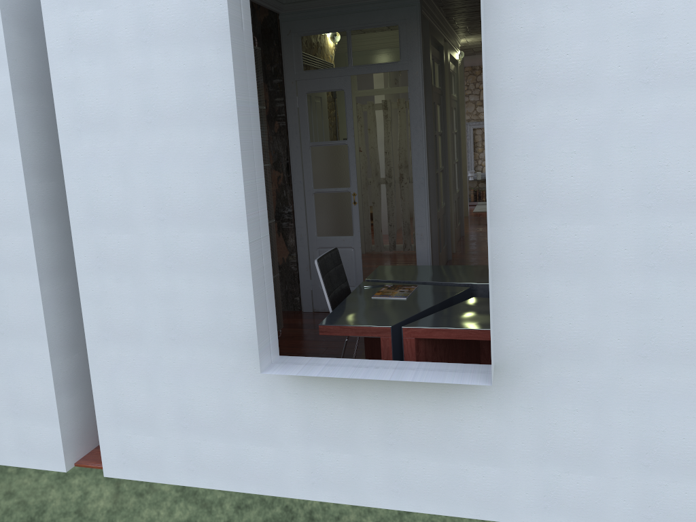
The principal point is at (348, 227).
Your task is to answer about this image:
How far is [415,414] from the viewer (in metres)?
2.58

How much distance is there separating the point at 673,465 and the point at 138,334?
238cm

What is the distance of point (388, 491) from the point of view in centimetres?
268

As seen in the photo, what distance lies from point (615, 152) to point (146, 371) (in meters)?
2.31

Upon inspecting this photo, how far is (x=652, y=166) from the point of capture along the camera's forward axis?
85.7 inches

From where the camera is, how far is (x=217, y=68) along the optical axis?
2583mm

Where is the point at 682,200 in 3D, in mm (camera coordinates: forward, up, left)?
(2168, 98, -1204)

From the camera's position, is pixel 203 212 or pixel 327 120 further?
pixel 327 120

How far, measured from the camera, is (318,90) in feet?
17.8

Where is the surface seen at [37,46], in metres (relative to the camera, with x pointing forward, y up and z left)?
(3.05, 0.92, 1.57)

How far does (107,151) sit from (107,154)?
0.04 ft

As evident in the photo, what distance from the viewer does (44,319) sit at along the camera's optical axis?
10.0 ft

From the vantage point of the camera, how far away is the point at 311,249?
5701 mm

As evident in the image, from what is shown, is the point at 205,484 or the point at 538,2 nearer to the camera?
the point at 538,2

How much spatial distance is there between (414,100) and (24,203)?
3265 mm

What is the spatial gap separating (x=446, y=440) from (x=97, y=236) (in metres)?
1.87

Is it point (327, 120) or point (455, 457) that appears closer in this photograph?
point (455, 457)

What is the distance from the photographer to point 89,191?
286 centimetres

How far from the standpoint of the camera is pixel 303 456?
9.09 feet

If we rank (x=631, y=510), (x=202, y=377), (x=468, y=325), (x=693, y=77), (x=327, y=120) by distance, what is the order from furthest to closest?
(x=327, y=120) > (x=468, y=325) > (x=202, y=377) > (x=631, y=510) > (x=693, y=77)

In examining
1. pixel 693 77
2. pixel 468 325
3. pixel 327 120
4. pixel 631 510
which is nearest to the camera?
pixel 693 77

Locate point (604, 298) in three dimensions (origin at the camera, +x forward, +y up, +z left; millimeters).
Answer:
(2297, -270, -979)

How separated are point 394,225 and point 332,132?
3127mm
